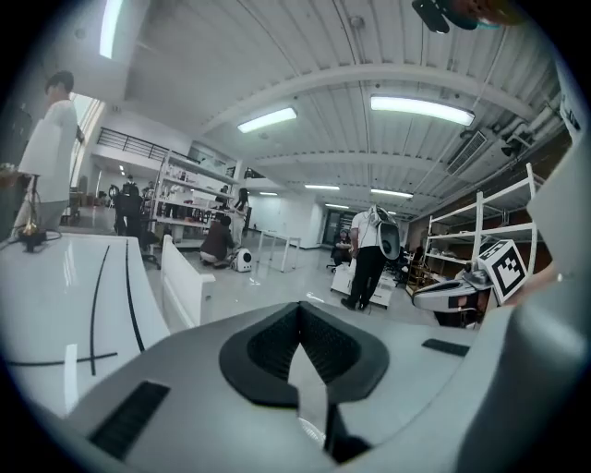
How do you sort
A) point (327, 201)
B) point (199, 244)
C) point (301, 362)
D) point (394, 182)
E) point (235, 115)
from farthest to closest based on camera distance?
point (327, 201) → point (394, 182) → point (199, 244) → point (235, 115) → point (301, 362)

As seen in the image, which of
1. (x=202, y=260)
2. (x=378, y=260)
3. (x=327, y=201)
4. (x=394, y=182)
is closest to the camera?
(x=378, y=260)

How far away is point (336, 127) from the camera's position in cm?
212.1

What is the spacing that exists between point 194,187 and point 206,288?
3226 millimetres

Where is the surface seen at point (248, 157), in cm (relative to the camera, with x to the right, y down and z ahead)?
(-150.9, -240.3, 389.9)

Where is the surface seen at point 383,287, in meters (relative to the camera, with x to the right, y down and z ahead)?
(1.372, 0.851, 1.923)

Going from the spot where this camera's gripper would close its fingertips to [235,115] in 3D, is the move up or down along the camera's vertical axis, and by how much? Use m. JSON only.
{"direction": "up", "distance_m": 2.124}

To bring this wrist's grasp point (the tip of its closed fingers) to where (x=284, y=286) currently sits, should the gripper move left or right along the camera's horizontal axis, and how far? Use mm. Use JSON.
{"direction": "left", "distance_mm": 211}

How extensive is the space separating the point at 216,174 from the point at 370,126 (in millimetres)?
3298

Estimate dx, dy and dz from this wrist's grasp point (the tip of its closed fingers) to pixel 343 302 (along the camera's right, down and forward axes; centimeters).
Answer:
(67.4, 96.6, 178.6)

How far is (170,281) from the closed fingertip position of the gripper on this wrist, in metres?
0.458

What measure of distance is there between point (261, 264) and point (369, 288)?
2274 millimetres

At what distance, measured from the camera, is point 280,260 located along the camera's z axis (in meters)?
3.874

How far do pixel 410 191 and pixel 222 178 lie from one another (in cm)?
568.1

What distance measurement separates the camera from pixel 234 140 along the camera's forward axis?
3070 mm

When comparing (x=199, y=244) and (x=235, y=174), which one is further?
(x=235, y=174)

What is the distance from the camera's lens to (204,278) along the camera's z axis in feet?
0.668

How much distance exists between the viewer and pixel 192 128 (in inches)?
91.23

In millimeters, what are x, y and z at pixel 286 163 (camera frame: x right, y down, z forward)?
(-300, -2047, 3730)

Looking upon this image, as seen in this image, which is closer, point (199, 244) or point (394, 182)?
point (199, 244)

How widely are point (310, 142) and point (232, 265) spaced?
307.3 centimetres

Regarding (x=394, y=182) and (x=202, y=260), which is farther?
(x=394, y=182)

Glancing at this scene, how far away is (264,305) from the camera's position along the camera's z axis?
5.087 feet

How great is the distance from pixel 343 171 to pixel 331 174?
479mm

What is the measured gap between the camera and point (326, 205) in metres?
5.474

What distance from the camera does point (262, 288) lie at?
6.460 ft

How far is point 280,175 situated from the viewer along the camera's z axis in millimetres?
4988
